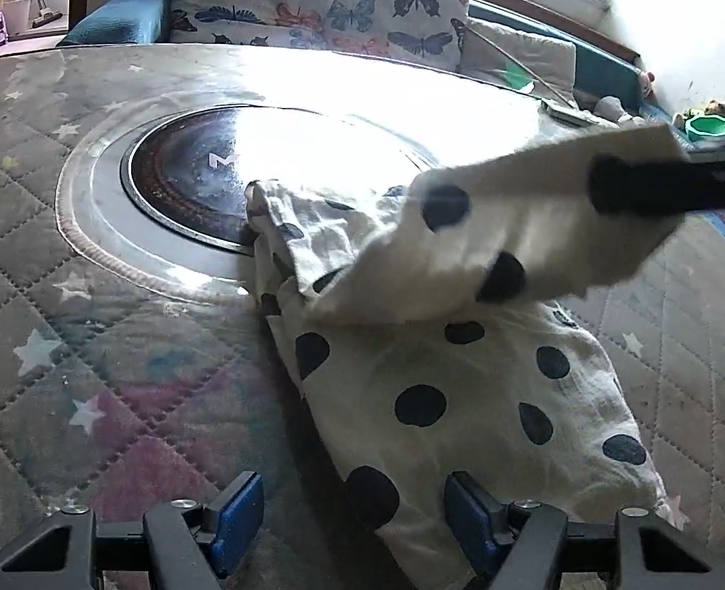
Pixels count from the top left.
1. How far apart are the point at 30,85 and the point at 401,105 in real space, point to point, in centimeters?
about 42cm
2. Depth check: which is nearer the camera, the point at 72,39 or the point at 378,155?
the point at 378,155
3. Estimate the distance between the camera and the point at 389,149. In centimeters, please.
about 44cm
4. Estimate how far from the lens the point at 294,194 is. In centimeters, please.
about 26cm
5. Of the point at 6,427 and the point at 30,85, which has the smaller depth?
the point at 6,427
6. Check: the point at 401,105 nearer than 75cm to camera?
yes
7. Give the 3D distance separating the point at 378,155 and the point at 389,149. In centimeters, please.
about 2cm
